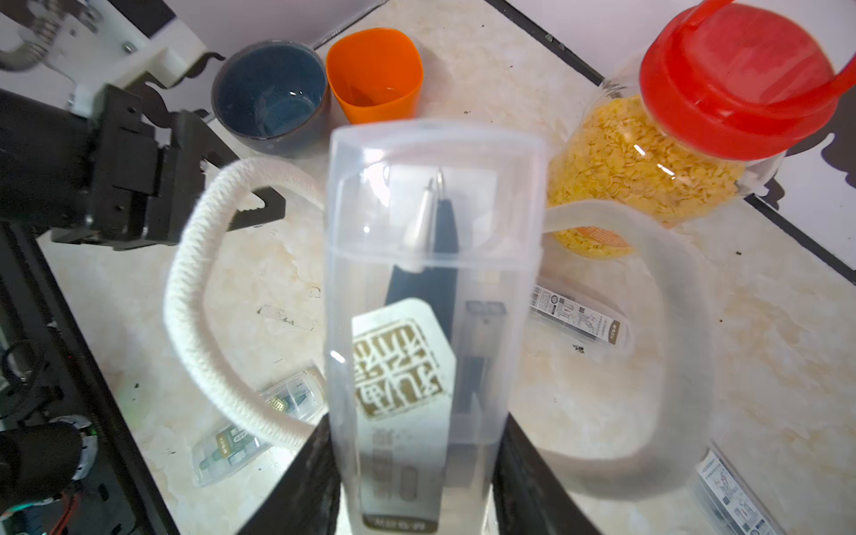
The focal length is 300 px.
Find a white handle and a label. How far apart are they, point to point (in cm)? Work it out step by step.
White handle: at (655, 471), depth ≈ 8.0 cm
Label: at (402, 350), depth ≈ 6.7 cm
Offset in the image plane ≈ 7.5 cm
Depth offset = 8.0 - 6.7 = 1.3 cm
Straight-line distance = sqrt(offset in the image plane^2 + depth offset^2) = sqrt(7.5^2 + 1.3^2) = 7.6 cm
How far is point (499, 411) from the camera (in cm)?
7.3
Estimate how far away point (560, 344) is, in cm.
33.8
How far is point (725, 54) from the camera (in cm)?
19.2
